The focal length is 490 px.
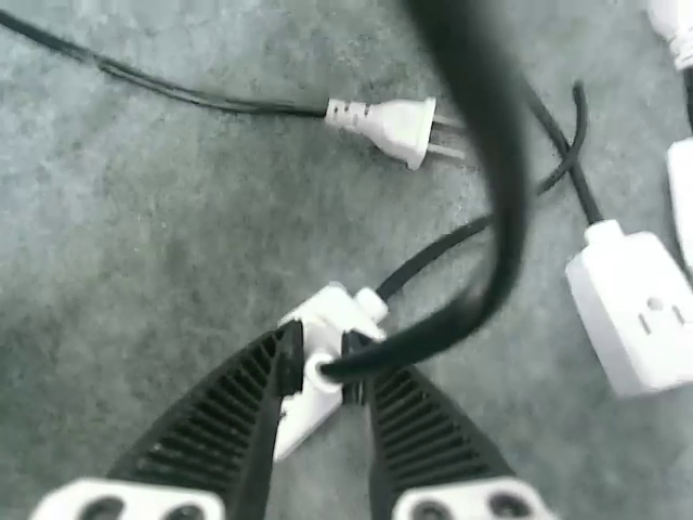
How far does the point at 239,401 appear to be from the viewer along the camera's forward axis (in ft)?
0.319

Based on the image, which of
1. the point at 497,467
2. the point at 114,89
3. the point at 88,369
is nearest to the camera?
the point at 497,467

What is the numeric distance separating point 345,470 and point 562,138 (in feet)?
0.468

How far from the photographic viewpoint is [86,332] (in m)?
0.156

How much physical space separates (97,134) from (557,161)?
16.7cm

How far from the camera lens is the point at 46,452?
14.7 cm

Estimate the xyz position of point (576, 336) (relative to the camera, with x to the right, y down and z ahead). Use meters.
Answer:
(0.075, 0.026, 0.168)

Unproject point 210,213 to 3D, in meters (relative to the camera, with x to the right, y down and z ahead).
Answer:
(-0.051, -0.016, 0.168)

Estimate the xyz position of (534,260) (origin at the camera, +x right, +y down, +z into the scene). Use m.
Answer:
(0.063, 0.000, 0.174)

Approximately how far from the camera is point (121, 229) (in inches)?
6.48

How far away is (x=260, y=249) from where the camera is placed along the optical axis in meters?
0.167

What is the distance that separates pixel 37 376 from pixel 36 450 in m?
0.022

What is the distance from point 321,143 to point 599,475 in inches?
5.74

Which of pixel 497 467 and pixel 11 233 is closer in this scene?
pixel 497 467

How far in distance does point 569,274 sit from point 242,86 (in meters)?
0.137

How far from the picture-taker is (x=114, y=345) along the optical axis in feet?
0.510

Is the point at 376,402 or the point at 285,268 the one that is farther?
the point at 285,268

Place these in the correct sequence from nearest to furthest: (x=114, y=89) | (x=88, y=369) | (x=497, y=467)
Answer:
(x=497, y=467), (x=88, y=369), (x=114, y=89)

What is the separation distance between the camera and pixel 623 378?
0.165 metres

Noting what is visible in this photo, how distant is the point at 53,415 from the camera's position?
0.489ft

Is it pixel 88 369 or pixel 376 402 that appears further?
pixel 88 369

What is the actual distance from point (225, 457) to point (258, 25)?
0.533 feet

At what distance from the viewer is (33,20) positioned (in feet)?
0.594
